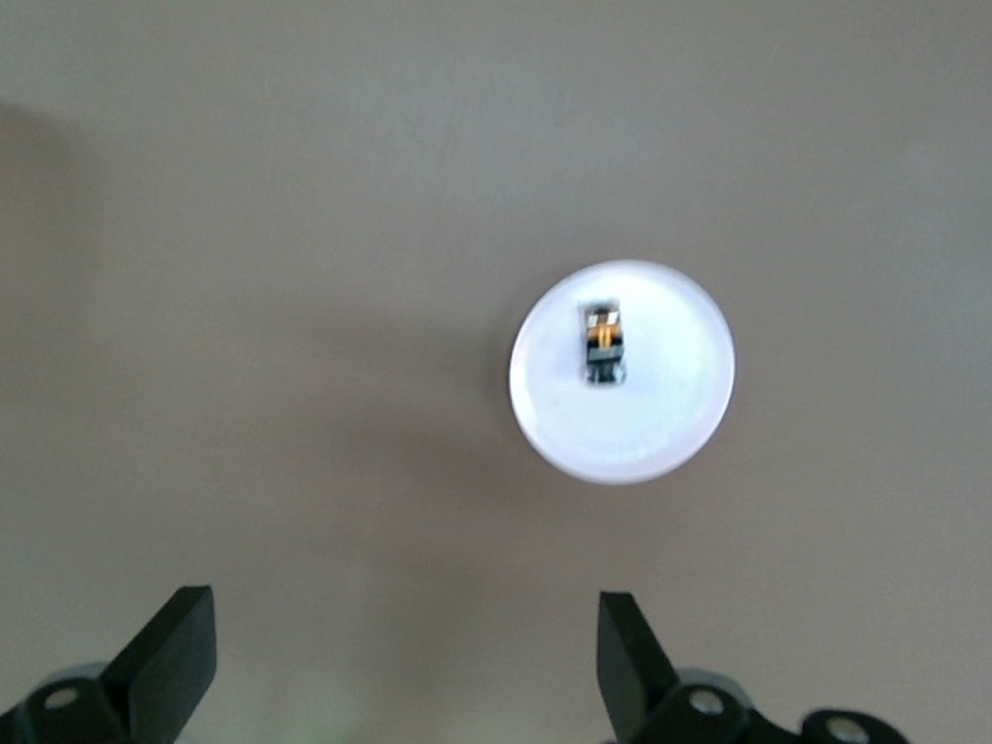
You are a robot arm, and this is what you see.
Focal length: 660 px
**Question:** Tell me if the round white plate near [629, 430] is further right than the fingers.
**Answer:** yes

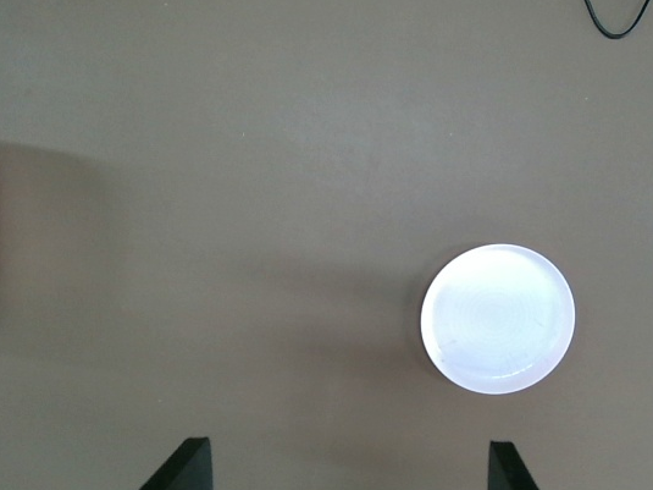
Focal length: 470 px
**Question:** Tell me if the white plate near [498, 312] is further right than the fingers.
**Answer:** yes

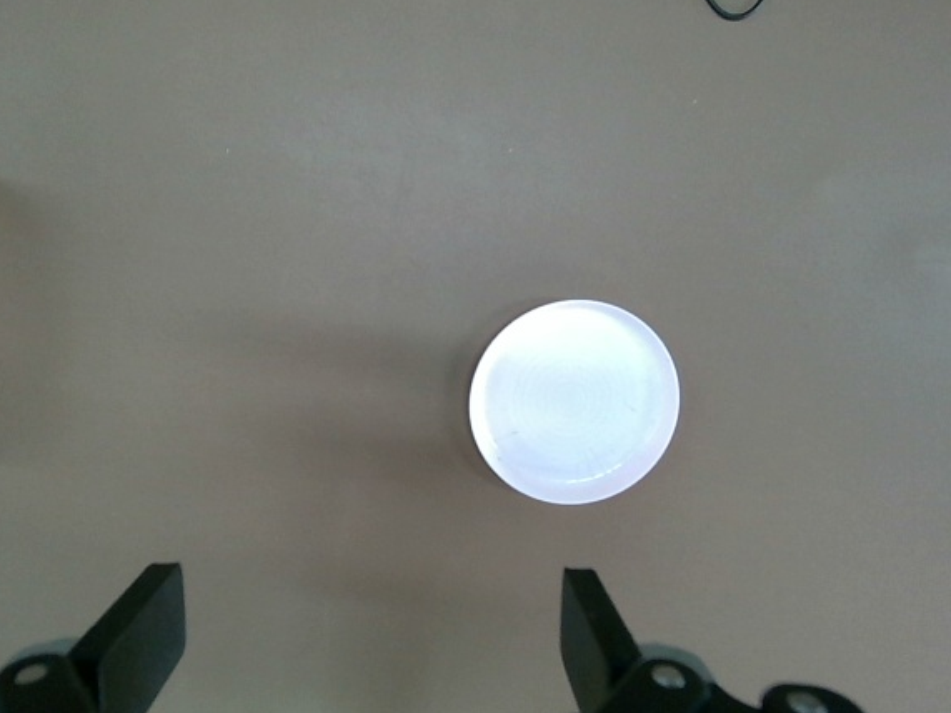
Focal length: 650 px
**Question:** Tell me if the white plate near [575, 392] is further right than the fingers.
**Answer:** yes

